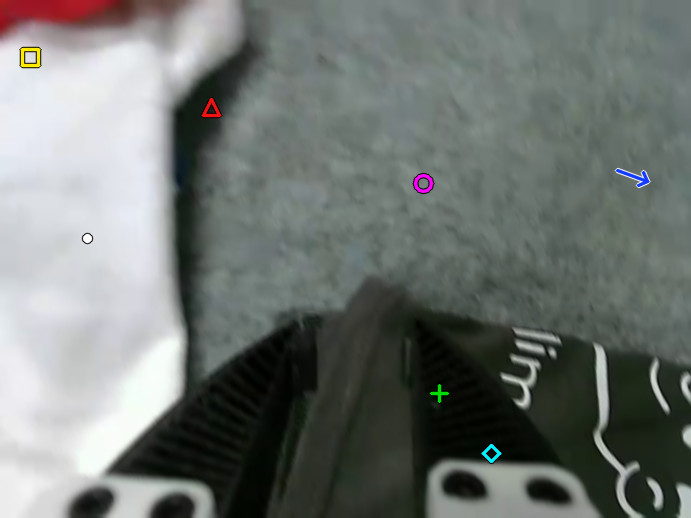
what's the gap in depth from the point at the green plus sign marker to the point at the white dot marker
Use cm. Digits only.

8.2

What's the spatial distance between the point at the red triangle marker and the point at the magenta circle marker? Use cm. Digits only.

8.6

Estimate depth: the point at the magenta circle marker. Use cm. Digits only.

18.8

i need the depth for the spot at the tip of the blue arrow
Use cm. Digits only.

19.1

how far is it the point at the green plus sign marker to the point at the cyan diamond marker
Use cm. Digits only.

1.7

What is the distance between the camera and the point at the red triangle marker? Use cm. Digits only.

18.8

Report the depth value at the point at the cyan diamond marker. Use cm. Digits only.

8.2

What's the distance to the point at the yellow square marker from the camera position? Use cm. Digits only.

18.2

